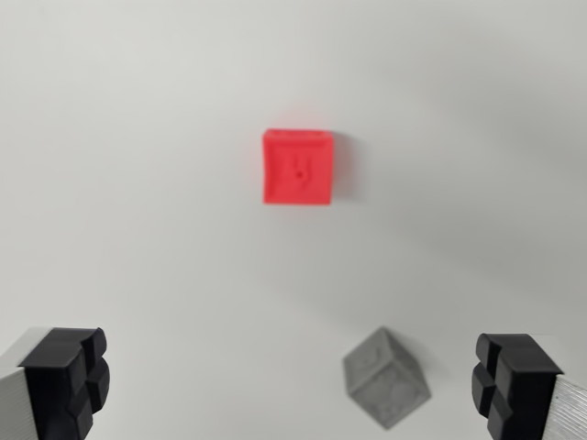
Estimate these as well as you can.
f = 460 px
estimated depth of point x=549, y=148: 0.403 m
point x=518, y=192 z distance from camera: 0.414 m
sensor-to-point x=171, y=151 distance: 0.406 m
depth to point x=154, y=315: 0.452 m
